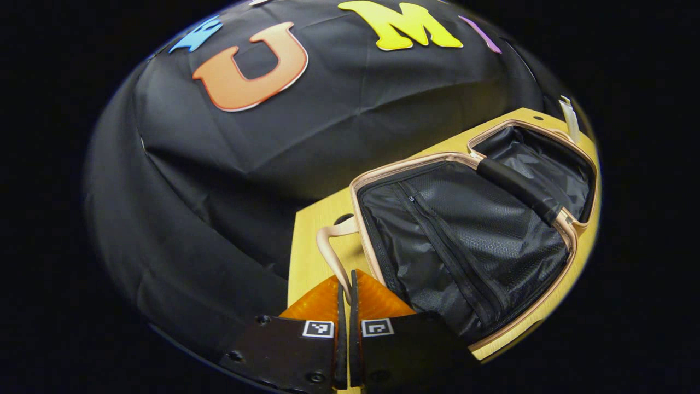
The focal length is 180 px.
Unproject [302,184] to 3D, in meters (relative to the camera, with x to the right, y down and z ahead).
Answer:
(-0.118, -0.042, 0.420)

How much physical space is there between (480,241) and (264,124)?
45.2cm

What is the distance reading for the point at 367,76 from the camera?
298mm

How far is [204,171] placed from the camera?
0.321 m

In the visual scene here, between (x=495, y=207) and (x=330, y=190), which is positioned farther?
(x=330, y=190)

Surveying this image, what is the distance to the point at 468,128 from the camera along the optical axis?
0.412m

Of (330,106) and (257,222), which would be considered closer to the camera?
(330,106)

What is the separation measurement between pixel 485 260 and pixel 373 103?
393 millimetres

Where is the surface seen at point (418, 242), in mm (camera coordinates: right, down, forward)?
(84, 60, 194)

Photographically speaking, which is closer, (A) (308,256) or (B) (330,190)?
(A) (308,256)

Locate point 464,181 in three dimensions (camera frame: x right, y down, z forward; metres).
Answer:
(0.183, -0.031, 0.232)

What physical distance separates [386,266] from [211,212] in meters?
0.454

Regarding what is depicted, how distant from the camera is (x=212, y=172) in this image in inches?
13.04

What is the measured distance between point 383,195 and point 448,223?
0.113m

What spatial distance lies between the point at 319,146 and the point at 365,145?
108mm

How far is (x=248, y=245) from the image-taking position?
1.434 feet

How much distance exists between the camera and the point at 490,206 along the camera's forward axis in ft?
0.590

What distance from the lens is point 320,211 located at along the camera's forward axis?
41.8 centimetres

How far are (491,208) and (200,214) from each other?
0.600 meters

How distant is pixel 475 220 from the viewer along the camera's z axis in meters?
0.180

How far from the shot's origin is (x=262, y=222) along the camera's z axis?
0.448m
